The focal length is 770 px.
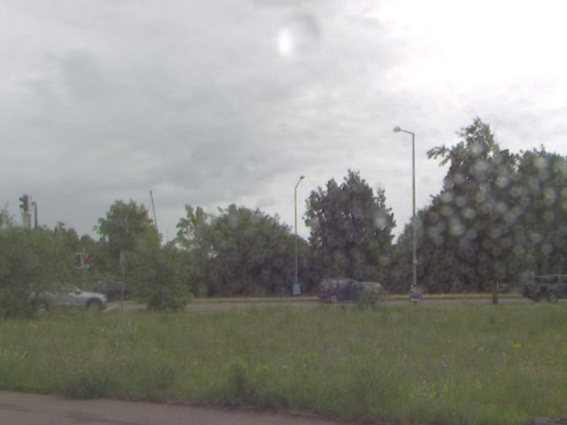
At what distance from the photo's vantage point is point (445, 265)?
78.8 m

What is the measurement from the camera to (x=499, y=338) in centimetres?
1911

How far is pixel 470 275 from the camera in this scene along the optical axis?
7768 centimetres

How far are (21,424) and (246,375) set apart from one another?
2428 mm

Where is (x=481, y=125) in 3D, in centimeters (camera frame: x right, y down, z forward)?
(1175, -487, 4560)

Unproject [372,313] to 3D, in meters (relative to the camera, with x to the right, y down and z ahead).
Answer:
(3.58, 3.86, 30.43)

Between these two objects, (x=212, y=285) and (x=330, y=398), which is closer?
(x=330, y=398)

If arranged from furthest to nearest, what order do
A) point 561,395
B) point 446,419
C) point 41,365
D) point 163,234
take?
point 163,234 → point 41,365 → point 561,395 → point 446,419

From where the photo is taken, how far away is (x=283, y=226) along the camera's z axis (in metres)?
75.1

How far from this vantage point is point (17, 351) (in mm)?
12168

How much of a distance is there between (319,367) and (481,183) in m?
34.6

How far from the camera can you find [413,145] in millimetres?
43543

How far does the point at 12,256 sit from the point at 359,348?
14.9 meters

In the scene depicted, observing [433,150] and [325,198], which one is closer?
[433,150]

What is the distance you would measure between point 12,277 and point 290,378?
19.3m

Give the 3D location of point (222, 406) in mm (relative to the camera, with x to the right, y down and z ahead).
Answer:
(-680, 2089, 8507)

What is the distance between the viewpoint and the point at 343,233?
67.8 m

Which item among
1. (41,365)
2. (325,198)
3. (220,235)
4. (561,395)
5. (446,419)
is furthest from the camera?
(325,198)

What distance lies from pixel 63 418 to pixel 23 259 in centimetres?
1903

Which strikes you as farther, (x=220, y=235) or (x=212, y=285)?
(x=212, y=285)

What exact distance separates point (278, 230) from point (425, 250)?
14433 millimetres

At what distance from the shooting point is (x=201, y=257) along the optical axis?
70860 millimetres

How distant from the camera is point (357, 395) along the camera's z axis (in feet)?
26.0
